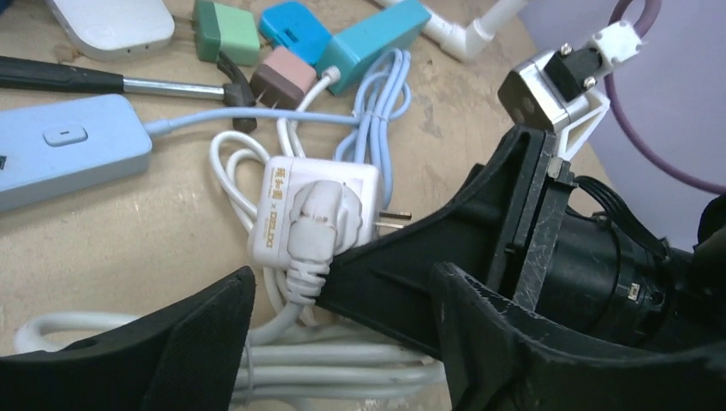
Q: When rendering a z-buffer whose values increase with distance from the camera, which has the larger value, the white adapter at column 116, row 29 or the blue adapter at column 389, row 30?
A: the blue adapter
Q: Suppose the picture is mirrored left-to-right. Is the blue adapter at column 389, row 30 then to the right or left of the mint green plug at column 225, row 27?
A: left
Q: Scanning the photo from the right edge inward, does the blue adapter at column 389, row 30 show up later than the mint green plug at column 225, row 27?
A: no
